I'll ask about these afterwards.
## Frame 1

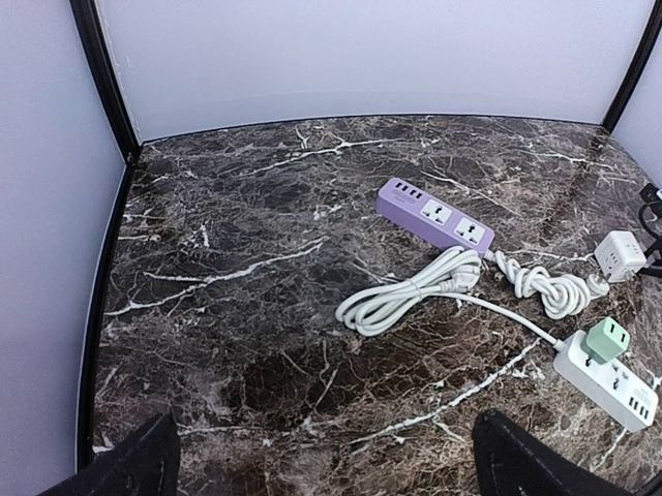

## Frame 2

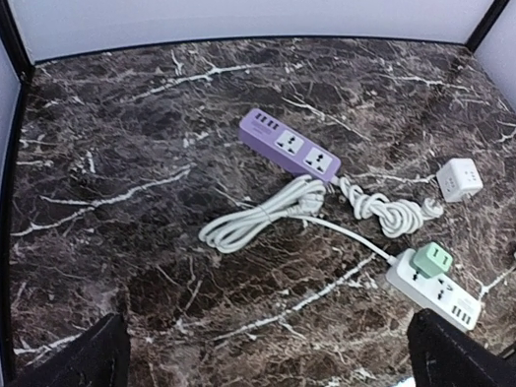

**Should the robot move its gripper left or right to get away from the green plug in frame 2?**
Left.

